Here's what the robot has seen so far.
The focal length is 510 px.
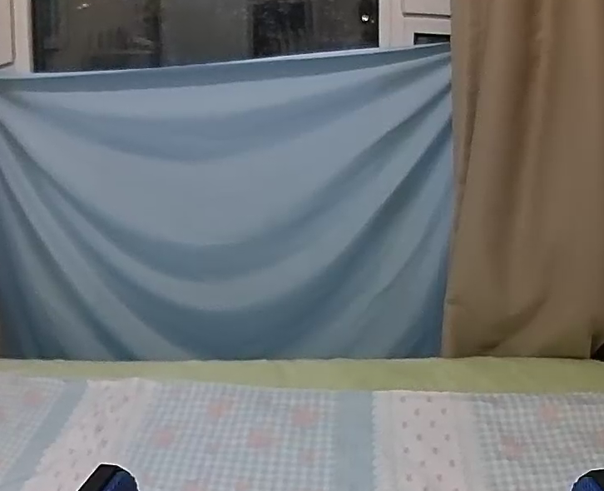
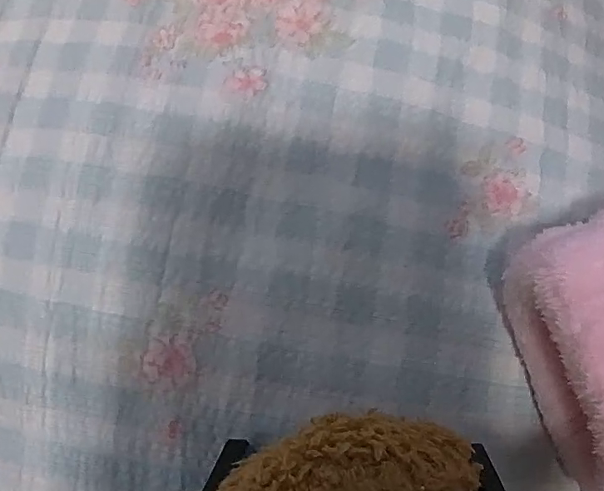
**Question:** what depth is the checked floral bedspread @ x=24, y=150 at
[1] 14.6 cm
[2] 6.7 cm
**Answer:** 1

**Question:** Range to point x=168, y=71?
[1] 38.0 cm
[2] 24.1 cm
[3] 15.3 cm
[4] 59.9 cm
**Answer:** 3

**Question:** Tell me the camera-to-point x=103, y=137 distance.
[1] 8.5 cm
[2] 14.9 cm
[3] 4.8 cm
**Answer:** 2

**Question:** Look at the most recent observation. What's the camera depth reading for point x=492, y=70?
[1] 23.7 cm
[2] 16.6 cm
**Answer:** 2

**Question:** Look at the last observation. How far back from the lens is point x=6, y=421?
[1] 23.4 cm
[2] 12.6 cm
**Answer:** 2

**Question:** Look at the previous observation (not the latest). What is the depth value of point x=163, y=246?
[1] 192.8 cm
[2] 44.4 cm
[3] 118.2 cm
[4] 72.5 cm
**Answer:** 3

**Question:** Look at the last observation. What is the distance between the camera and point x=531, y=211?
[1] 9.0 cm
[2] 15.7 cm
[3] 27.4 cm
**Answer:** 2

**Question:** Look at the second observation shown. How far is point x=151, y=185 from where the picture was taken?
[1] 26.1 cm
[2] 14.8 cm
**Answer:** 2

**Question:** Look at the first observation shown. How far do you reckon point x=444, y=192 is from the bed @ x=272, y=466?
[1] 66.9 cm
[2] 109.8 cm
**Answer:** 1

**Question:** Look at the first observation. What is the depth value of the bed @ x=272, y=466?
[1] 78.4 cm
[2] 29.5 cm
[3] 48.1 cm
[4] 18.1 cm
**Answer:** 1

